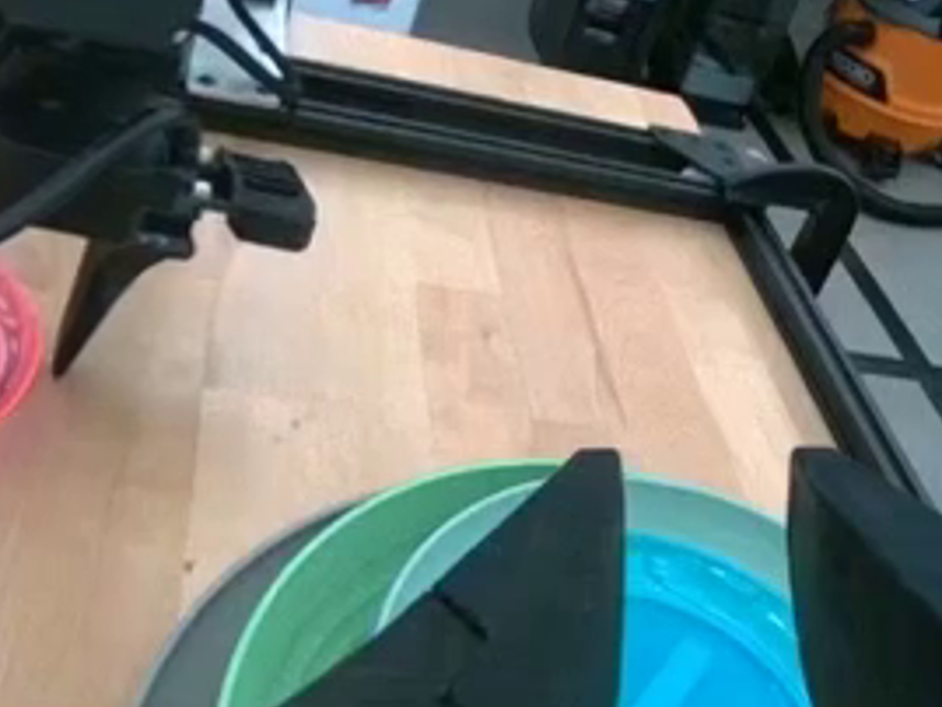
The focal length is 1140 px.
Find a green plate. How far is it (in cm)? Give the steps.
Pixel: (316, 610)
Edges: (331, 528), (387, 590)
Span in pixels = √((387 - 331)² + (590 - 528)²) = 84 px
Actual span ≈ 2.6 cm
Depth = focal length · actual span / span in pixels = 1140 · 2.6 / 84 = 35.3 cm
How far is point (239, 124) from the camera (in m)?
0.60
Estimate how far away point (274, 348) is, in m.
0.48
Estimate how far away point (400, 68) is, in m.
0.72
